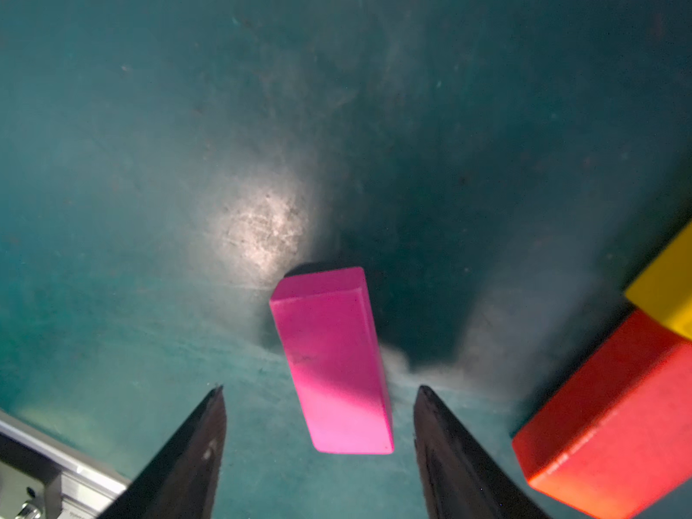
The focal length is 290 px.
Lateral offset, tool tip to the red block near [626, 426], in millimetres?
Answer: right: 87 mm
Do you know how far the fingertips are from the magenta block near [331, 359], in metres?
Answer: 0.020 m
